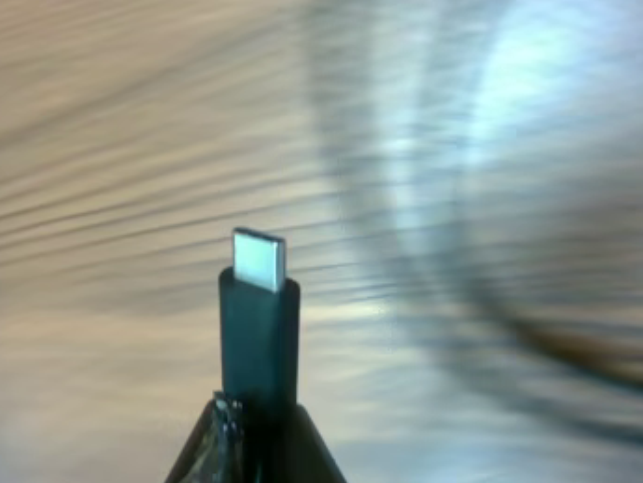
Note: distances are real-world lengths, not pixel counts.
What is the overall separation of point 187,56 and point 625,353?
181mm

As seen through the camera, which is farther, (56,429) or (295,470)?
(56,429)

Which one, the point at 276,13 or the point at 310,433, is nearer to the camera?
the point at 310,433

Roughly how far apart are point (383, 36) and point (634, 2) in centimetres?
7.3

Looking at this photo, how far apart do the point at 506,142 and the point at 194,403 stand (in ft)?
0.52

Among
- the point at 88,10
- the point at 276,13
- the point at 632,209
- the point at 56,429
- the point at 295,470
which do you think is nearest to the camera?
the point at 295,470

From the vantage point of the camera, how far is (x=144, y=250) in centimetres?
24.6

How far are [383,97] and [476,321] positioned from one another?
3.20 inches

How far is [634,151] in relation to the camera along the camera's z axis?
0.18 meters

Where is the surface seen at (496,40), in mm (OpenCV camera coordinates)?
(54, -63, 190)

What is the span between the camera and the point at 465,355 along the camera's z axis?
212mm

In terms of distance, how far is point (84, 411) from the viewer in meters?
0.27

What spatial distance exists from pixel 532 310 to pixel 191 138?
0.14m

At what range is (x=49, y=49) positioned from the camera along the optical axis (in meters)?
0.24

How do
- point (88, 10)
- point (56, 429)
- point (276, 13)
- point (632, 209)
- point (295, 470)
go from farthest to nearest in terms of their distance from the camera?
point (56, 429) → point (88, 10) → point (276, 13) → point (632, 209) → point (295, 470)

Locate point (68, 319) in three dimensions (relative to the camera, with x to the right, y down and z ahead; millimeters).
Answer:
(-114, 35, 265)

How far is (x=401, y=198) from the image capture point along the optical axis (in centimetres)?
20.9

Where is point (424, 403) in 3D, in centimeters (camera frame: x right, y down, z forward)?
(3.5, 5.7, 22.0)

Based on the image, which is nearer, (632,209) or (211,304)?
(632,209)

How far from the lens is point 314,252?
0.22 metres

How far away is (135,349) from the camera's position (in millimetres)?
256

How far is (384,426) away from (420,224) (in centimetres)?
7.6

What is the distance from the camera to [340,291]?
22.2cm
